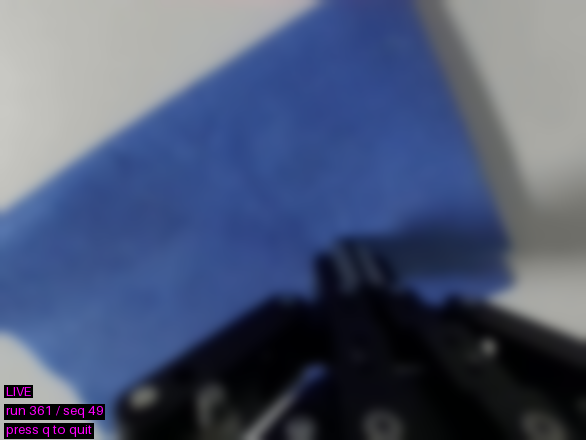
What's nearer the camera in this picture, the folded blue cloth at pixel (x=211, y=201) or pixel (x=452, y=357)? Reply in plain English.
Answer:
Checking the folded blue cloth at pixel (x=211, y=201) against pixel (x=452, y=357), the one with less depth is pixel (x=452, y=357).
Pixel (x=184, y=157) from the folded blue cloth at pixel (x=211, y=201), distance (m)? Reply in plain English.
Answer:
The estimated distance from the folded blue cloth at pixel (x=211, y=201) to pixel (x=184, y=157) is 0.019 m.
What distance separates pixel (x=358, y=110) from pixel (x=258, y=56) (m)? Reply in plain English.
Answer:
A straight line from pixel (x=358, y=110) to pixel (x=258, y=56) would be 0.037 m long.
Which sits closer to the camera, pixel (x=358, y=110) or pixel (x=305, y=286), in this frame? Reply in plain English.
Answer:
Of pixel (x=358, y=110) and pixel (x=305, y=286), the one in front from the camera's view is pixel (x=358, y=110).
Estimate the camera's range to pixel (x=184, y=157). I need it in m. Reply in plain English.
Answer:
Along the camera's viewing axis, pixel (x=184, y=157) is 0.150 m out.
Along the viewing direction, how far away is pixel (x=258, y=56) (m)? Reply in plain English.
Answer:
The camera sees pixel (x=258, y=56) at a depth of 0.140 m.
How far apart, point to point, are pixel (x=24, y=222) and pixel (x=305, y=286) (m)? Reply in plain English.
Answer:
From pixel (x=24, y=222) to pixel (x=305, y=286) it is 0.105 m.
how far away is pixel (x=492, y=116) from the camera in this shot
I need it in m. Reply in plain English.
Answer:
The image puts pixel (x=492, y=116) at a depth of 0.167 m.
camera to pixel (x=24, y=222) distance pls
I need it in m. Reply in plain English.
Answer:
Pixel (x=24, y=222) has a depth from the camera of 0.149 m.
